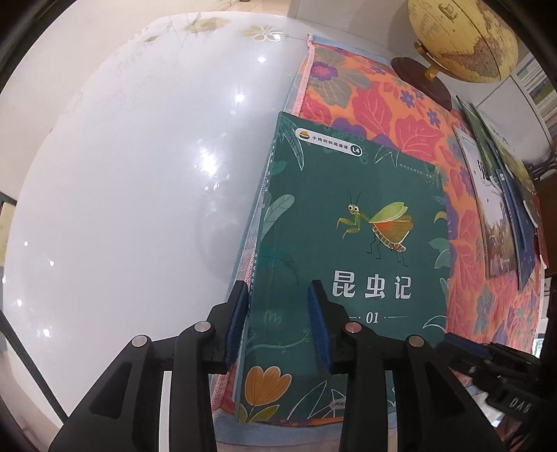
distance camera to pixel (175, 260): 13.6 cm
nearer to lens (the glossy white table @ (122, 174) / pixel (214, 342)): Pixel (214, 342)
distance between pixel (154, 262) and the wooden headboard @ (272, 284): Not in the image
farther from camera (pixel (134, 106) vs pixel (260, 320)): Pixel (134, 106)
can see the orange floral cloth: Yes
